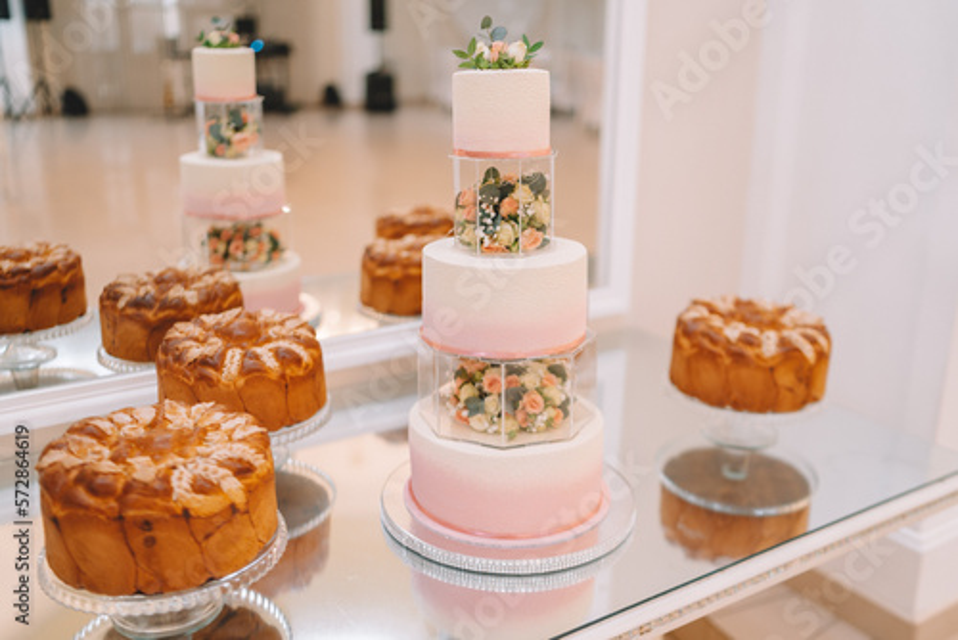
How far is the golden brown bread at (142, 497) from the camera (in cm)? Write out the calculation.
Edges: (40, 500), (277, 502)
Real size ~ 32.5 cm
Size in pixels = sqrt((277 - 40)**2 + (502 - 500)**2) = 237 px
Focal length ~ 930 px
Depth = focal length * real size / size in pixels = 930 * 32.5 / 237 = 127.5 cm
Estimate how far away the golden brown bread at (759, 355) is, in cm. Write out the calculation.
Edges: (670, 357), (830, 357)
Real size ~ 32.2 cm
Size in pixels = 830 - 670 = 160 px
Depth = focal length * real size / size in pixels = 930 * 32.2 / 160 = 187.2 cm
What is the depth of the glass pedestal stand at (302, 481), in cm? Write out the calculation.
Edges: (328, 400), (289, 539)
Real size ~ 27.8 cm
Size in pixels = sqrt((328 - 289)**2 + (539 - 400)**2) = 144 px
Depth = focal length * real size / size in pixels = 930 * 27.8 / 144 = 179.5 cm
